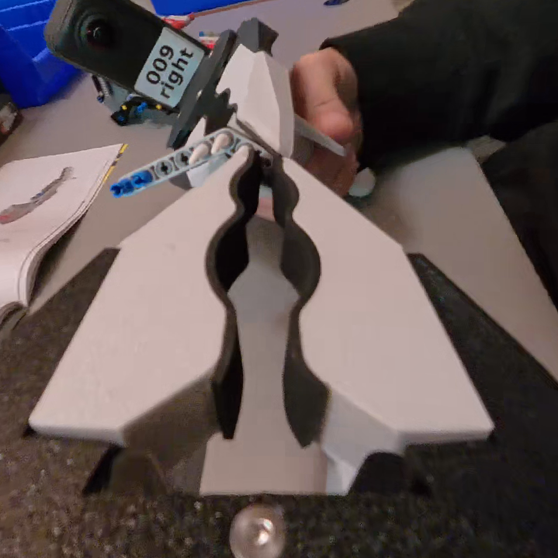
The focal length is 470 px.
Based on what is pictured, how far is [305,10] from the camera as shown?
1.900ft

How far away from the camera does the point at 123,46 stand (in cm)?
24.2

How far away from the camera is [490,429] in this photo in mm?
69

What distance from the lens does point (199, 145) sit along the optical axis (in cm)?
15.5

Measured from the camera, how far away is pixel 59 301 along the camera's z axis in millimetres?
84

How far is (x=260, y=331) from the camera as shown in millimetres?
245

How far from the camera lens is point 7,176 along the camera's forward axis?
42.2 centimetres

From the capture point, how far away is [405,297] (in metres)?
0.088
